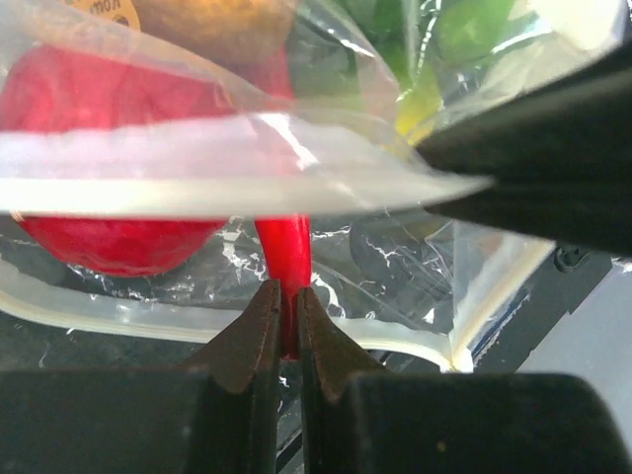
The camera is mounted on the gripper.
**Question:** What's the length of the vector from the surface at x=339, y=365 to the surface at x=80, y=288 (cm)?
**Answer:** About 15.7 cm, straight-line.

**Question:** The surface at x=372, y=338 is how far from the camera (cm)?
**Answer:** It's about 28.3 cm away.

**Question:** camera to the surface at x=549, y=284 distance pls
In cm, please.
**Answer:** About 36.0 cm.

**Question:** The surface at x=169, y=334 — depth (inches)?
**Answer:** Its depth is about 8.2 in.

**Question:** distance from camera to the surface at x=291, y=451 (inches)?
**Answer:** 10.9 in or so.

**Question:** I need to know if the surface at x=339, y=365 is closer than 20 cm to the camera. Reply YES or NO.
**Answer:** YES

